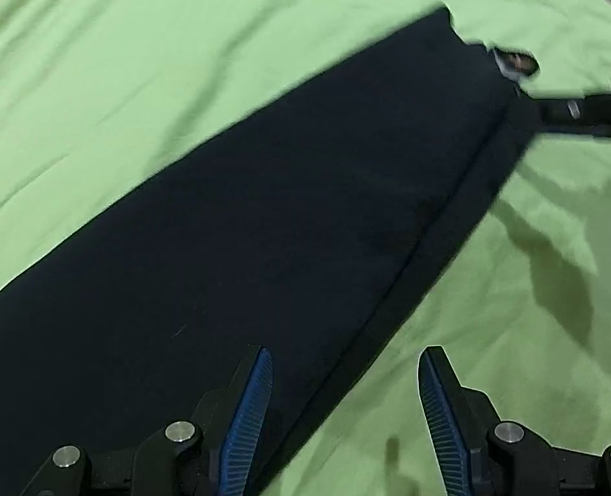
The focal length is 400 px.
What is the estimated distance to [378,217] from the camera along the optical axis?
0.214m

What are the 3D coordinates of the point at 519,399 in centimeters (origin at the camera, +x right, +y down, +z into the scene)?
(11.8, 8.5, 19.0)

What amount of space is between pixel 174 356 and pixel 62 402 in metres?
0.067

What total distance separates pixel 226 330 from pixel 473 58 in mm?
278

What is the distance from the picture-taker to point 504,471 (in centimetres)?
6.3

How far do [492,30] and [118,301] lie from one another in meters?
0.395

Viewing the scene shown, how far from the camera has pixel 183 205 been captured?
207 millimetres

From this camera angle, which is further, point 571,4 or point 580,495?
point 571,4

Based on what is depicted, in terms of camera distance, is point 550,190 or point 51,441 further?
point 550,190

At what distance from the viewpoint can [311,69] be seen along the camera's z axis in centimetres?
27.4

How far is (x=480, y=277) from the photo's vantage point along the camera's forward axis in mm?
214

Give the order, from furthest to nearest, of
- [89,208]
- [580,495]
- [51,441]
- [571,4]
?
[571,4]
[89,208]
[51,441]
[580,495]

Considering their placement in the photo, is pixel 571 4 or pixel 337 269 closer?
pixel 337 269

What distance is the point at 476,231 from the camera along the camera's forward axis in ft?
0.730

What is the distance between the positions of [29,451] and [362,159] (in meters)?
0.246

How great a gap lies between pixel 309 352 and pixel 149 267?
8.9cm

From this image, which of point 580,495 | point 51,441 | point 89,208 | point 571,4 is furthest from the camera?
point 571,4

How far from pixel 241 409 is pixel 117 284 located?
127 millimetres

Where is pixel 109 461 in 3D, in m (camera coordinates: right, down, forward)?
(-0.045, 0.046, 0.072)

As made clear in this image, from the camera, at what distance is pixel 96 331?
0.578 feet

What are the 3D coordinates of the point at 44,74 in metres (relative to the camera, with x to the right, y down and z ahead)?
(-0.216, -0.140, 0.255)

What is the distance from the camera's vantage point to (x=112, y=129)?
23.2 centimetres

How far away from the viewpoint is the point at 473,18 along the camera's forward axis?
33.3 centimetres
